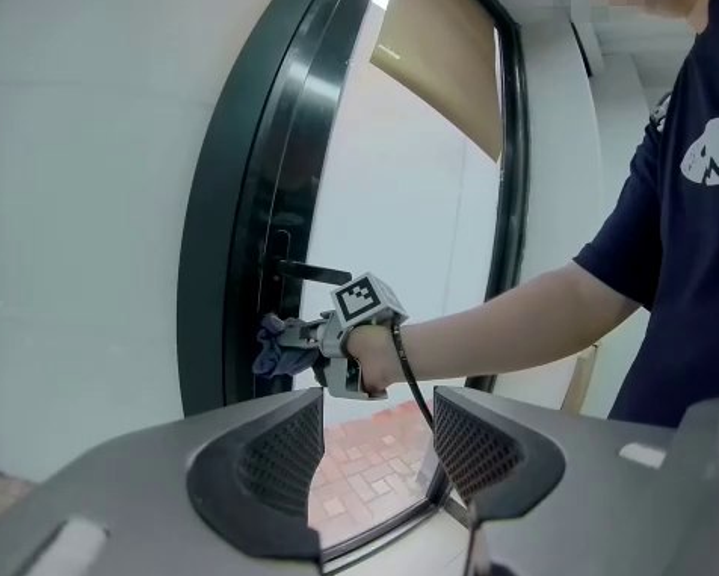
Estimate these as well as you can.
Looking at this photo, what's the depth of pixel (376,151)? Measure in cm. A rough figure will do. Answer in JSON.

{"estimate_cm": 43}

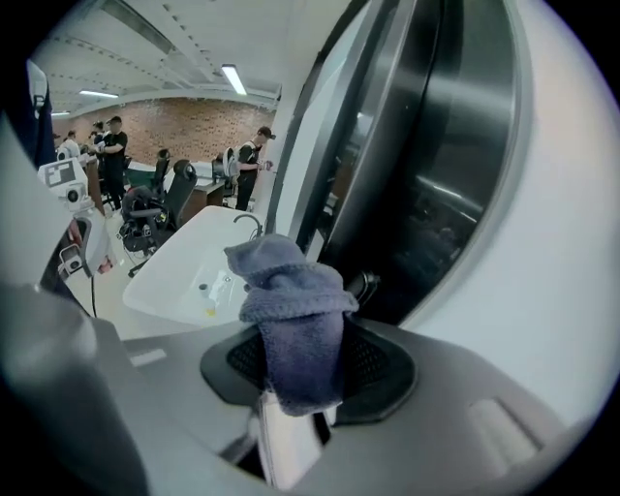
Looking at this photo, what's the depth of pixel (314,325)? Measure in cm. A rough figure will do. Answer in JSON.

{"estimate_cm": 8}

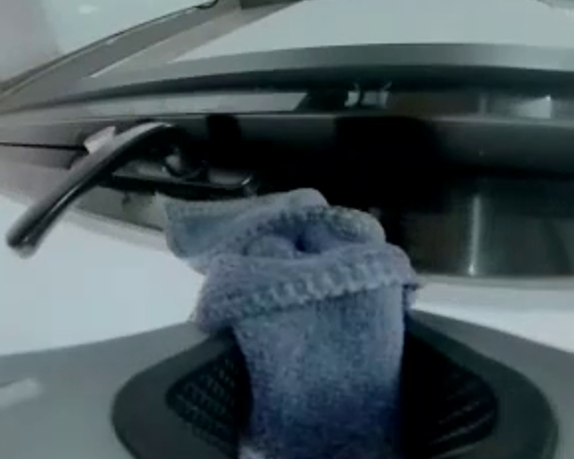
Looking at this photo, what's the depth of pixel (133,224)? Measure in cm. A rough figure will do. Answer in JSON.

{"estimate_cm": 20}

